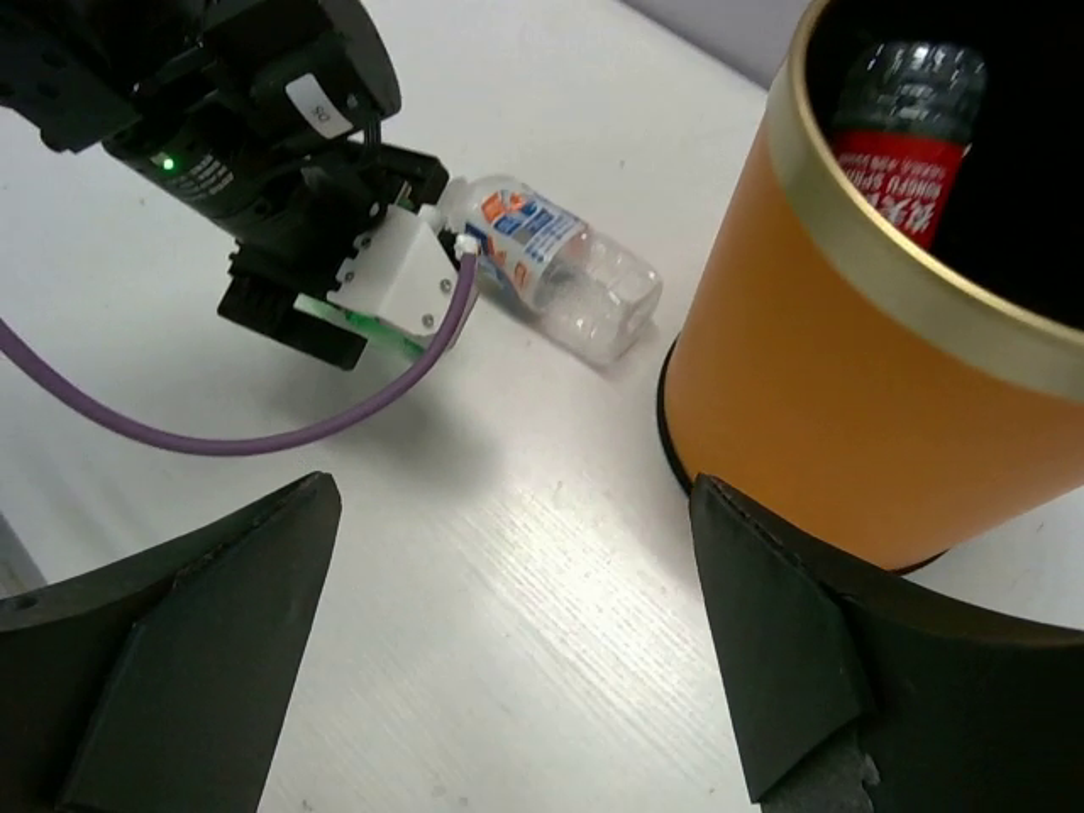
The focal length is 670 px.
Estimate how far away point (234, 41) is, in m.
0.25
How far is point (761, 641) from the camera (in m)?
0.11
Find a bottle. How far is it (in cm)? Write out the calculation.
Location: (912, 94)
Opposite edges: (837, 111), (964, 154)
Size in pixels = sqrt((964 - 837)**2 + (154 - 111)**2) = 134 px
Real size ~ 5.9 cm
Depth = focal length * real size / size in pixels = 670 * 5.9 / 134 = 29.5 cm
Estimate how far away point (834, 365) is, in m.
0.26
